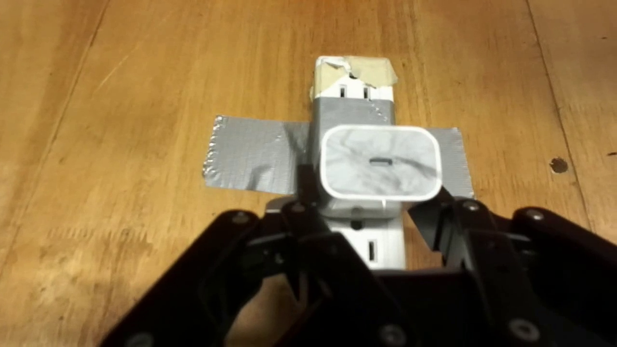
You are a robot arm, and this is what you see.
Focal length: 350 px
[request] In this picture, how far from the camera is pixel (250, 156)? No need to be exact.
[reply] 210 mm
[request] Tell me the distance from the viewpoint to pixel (388, 130). No need to be exact.
[reply] 138 mm
[request] How far is pixel (301, 20) from me, looking through this camera? No need to be exact.
[reply] 258 mm
[request] distance camera pixel (373, 40)
No need to be exact.
[reply] 251 mm
[request] How far is pixel (374, 211) from me, looking through this camera? No need to be exact.
[reply] 145 mm
[request] I want to know how far pixel (355, 199) is from the camera. No need to be exact.
[reply] 130 mm
[request] In the actual world, pixel (32, 137) is how far from pixel (355, 199)? No need to be exact.
[reply] 208 mm
